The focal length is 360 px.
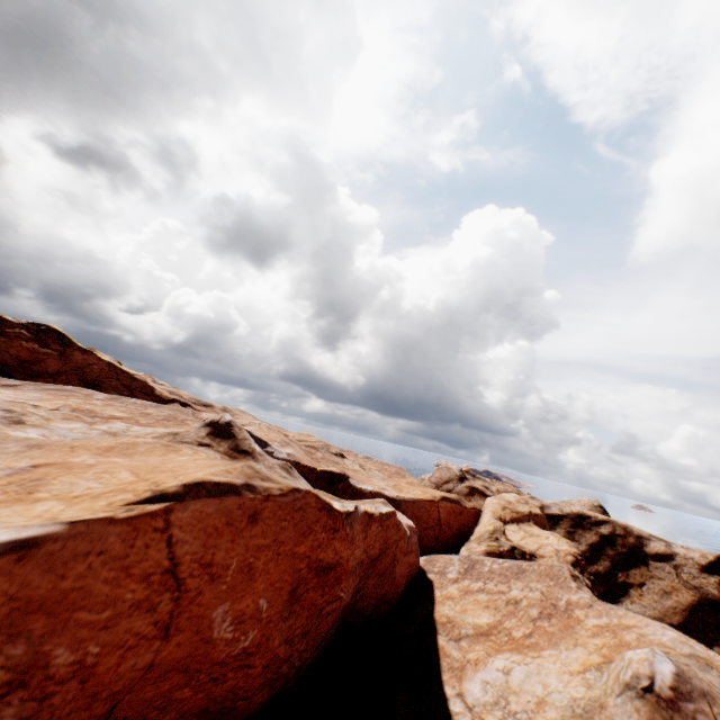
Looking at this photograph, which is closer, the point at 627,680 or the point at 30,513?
the point at 30,513

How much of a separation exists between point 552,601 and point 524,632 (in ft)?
8.54

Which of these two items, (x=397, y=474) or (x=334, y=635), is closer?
(x=334, y=635)

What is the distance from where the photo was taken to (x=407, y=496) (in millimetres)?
34344

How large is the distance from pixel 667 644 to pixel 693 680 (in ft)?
13.1

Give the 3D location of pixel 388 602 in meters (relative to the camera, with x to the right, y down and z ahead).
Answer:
(1.67, 14.08, 20.91)

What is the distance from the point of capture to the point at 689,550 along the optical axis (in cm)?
3662

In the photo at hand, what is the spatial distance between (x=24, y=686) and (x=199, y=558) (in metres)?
3.29

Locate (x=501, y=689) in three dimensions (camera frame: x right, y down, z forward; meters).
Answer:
(5.76, 13.43, 14.69)

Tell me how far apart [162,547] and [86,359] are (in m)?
47.7

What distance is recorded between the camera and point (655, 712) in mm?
11398

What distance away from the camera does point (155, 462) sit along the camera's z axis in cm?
1113

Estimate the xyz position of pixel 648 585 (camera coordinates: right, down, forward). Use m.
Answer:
(28.93, 22.61, 36.09)

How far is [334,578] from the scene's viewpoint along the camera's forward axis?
14.2 m

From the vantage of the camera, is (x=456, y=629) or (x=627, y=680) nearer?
(x=627, y=680)

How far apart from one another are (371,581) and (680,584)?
35141 mm

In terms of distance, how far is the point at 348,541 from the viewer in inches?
570

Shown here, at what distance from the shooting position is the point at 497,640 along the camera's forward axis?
56.9 ft

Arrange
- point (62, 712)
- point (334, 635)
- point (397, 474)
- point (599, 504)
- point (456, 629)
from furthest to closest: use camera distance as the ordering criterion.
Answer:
point (397, 474), point (599, 504), point (456, 629), point (334, 635), point (62, 712)

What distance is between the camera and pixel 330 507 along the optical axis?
13469mm

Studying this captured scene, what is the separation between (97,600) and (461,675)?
51.8 ft

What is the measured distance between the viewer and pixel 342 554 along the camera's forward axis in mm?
14320

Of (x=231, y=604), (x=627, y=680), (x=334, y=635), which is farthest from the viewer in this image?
(x=334, y=635)
